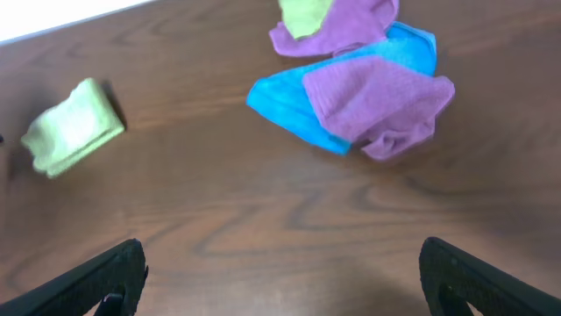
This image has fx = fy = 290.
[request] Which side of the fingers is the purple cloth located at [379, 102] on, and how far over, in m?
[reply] right by 0.121
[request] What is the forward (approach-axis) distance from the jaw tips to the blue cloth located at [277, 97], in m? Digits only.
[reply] 0.392
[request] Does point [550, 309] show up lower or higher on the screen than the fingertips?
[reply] Lower.
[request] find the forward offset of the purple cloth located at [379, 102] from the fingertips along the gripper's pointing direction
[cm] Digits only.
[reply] 26.9
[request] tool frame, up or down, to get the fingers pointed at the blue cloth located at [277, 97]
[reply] down
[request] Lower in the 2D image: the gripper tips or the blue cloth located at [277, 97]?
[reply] The gripper tips.
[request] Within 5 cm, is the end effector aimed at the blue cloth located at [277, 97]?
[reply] Yes.
